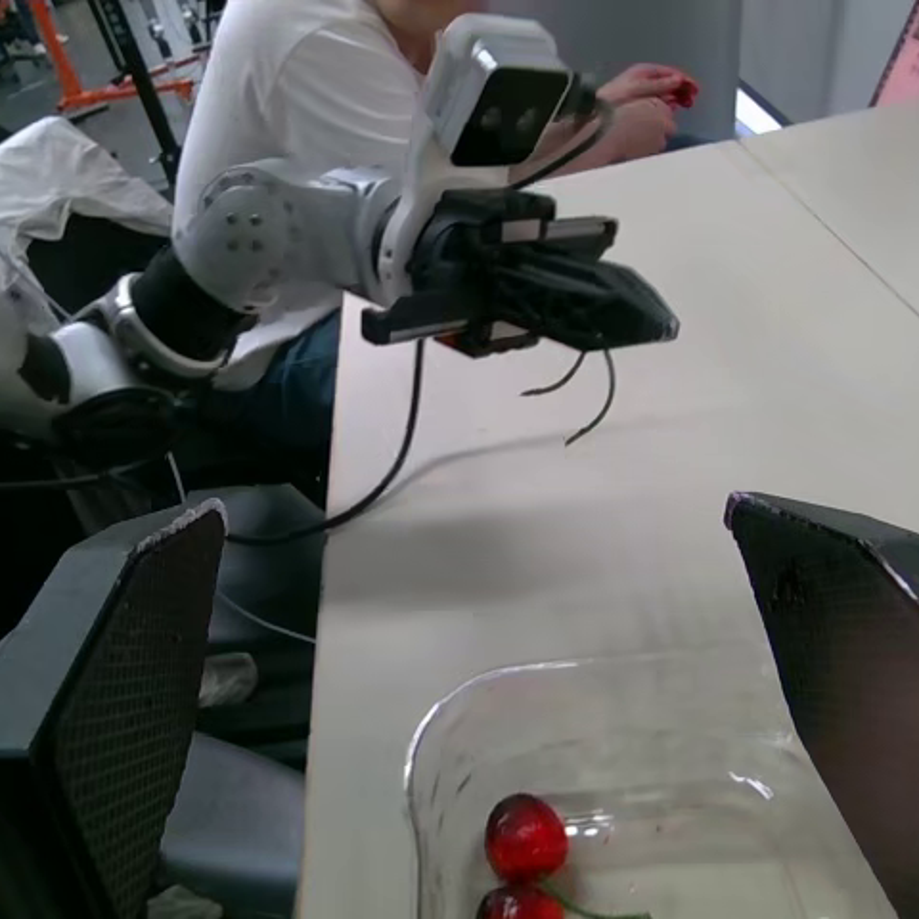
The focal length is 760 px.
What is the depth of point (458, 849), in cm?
30.0
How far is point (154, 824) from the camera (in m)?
0.073
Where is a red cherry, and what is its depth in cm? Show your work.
Location: (523, 837)
Edges: (485, 838), (567, 838)
Size in the image = 567 − 485 = 82 px
True size ≈ 3.1 cm
Distance = focal length × true size ÷ size in the image = 760 × 3.1 ÷ 82 = 28.7 cm
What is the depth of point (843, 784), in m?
0.076
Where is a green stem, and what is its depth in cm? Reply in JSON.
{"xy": [550, 889], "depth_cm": 28.4}
